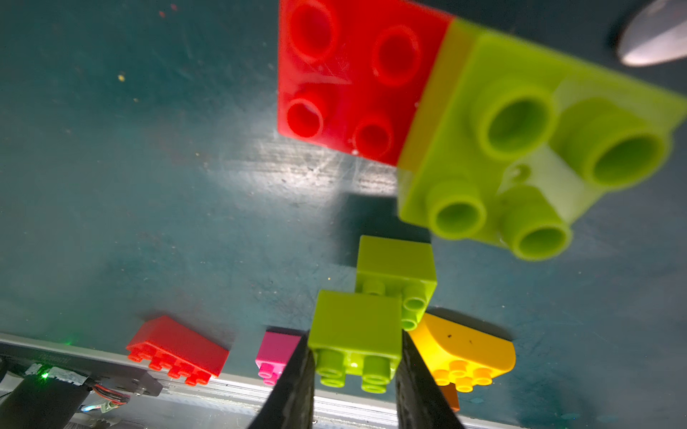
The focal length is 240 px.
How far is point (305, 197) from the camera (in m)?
0.10
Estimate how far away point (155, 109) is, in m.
0.08
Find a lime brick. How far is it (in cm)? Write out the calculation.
Pixel: (397, 271)
Edges: (356, 278), (435, 289)
Span in pixels = √((435 - 356)² + (289 - 278)²) = 80 px
Real span ≈ 3.0 cm
Distance from the camera = focal length · real span / span in pixels = 240 · 3.0 / 80 = 9.0 cm
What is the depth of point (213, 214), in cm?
10.8
